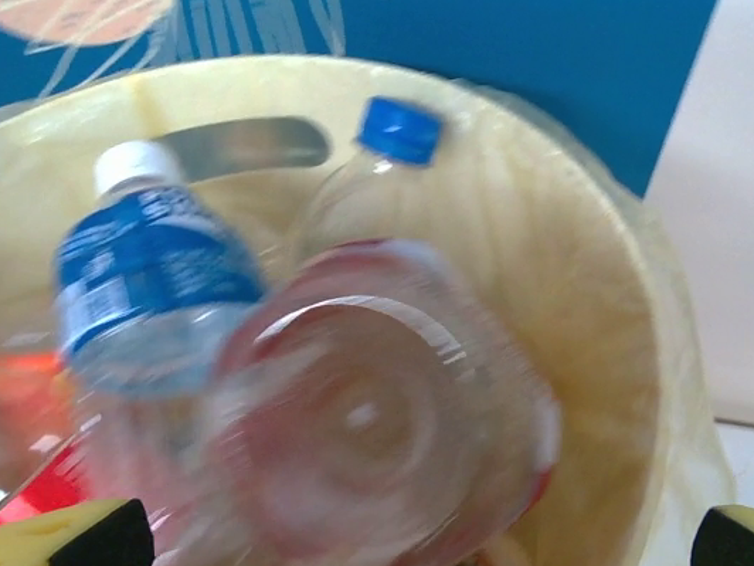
depth of the red label at pixel (373, 427)
Roughly is fine. Answer in a sentence. The range from the camera to the red label at pixel (373, 427) is 150 millimeters.
What left/right and up/down correction puts the white cap at pixel (138, 166) dead ahead of the jaws? Roughly is fine. Answer in a sentence. Relative to where the gripper currently aims, the white cap at pixel (138, 166) lies 104 millimeters left and 34 millimeters up.
Looking at the image, how far left or right of the fingertips is the red label at pixel (373, 427)? Roughly is fine. Answer in a sentence. I need to move sideways to line up with the red label at pixel (373, 427), and the move is 12 millimeters left.
How far in front of the tool tip does the white cap at pixel (138, 166) sit along the gripper's axis, ignoring sideways offset? Roughly is fine. Answer in a sentence. Ignoring sideways offset, the white cap at pixel (138, 166) is ahead of the fingertips along the gripper's pointing direction by 140 millimeters.
